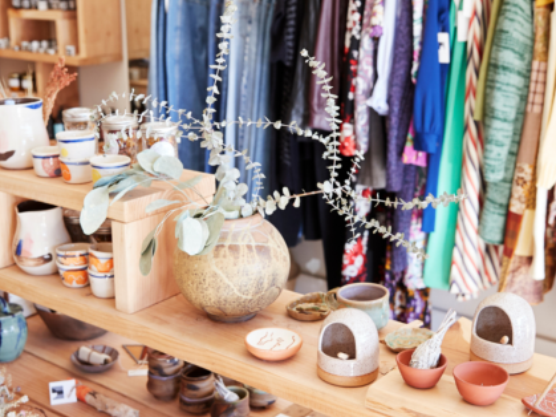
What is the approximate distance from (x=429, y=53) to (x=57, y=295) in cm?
162

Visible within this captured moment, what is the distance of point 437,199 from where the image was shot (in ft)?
4.19

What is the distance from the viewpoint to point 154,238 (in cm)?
136

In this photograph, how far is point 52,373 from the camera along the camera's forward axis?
6.79 ft

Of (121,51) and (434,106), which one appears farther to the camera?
(121,51)

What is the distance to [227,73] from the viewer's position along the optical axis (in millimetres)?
3266

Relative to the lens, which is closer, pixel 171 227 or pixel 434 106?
pixel 171 227

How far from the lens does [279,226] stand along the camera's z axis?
3.33 meters

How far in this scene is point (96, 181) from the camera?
142cm

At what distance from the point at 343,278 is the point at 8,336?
4.75ft

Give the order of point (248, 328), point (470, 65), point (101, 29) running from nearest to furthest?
point (248, 328)
point (470, 65)
point (101, 29)

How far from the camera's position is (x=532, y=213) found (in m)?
2.68

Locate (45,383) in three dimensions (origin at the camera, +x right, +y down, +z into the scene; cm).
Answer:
(-60, 45, 202)

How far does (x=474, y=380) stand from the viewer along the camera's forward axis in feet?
3.85

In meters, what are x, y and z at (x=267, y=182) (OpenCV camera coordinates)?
(-0.04, -0.11, 3.26)

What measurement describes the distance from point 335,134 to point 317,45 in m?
1.66

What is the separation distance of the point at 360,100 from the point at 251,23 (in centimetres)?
61

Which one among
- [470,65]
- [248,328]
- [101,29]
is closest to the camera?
[248,328]

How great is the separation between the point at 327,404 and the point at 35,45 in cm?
345

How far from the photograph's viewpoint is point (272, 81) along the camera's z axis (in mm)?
3134

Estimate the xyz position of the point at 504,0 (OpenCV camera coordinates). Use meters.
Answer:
(0.73, -0.67, 2.51)

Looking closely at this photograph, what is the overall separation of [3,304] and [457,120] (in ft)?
5.32
